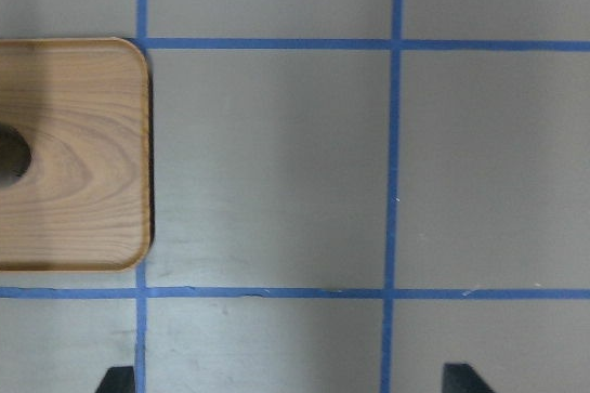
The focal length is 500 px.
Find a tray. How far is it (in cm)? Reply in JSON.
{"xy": [74, 96], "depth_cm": 47.7}
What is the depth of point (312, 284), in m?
0.489
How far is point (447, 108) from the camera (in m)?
0.479
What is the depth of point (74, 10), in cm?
47.5
